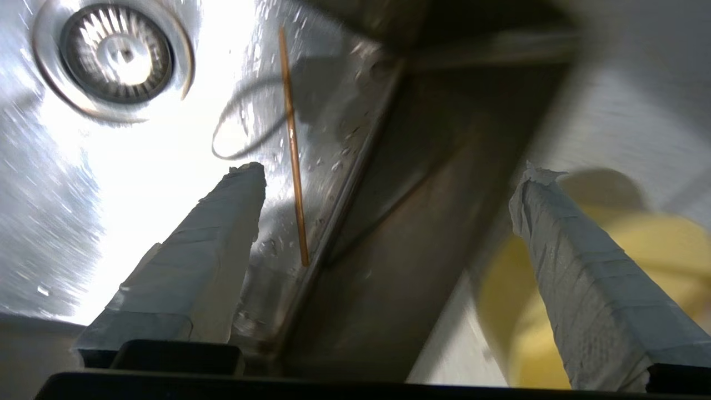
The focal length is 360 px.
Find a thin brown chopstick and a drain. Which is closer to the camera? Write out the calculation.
Thin brown chopstick: at (282, 35), depth ~ 33.2 cm
Drain: at (114, 49), depth ~ 29.9 cm
Compare the depths: 29.9 < 33.2
Answer: drain
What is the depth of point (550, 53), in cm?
20.3
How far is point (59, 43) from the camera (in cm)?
28.8
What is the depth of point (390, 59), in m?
0.366
